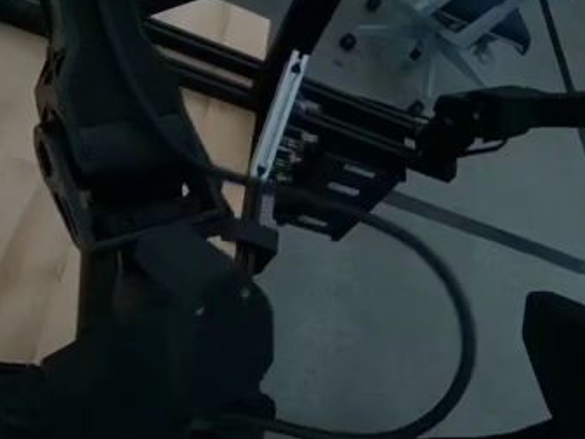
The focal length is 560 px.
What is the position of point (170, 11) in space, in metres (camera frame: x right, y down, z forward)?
(-0.155, -0.266, 0.725)

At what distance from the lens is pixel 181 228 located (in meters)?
0.296

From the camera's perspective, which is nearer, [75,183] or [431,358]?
[75,183]

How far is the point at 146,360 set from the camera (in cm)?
8.7

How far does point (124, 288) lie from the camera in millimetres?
291

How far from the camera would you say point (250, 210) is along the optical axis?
61.2cm

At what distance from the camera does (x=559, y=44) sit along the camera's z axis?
10.279 ft

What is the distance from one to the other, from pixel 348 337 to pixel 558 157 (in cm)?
152.8

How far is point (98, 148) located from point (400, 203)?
1.695m

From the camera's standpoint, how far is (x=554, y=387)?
0.095 meters

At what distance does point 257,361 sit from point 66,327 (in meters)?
0.253

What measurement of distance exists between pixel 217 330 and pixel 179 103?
12.5 cm

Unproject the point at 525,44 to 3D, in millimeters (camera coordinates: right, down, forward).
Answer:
(892, -671, 2127)

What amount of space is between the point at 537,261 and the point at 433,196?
471 mm

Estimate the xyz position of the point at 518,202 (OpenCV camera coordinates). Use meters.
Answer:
(0.892, -0.068, 2.194)

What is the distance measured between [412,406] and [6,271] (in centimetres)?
128.0

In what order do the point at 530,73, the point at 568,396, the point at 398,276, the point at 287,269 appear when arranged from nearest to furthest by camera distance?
the point at 568,396, the point at 287,269, the point at 398,276, the point at 530,73

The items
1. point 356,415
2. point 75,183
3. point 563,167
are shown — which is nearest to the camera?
point 75,183

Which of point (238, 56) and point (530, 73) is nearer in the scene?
point (238, 56)

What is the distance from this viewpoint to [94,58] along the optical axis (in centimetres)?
28.0

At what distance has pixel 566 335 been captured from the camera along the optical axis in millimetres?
91

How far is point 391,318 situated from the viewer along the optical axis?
1.653 metres

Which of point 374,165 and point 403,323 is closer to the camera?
point 374,165
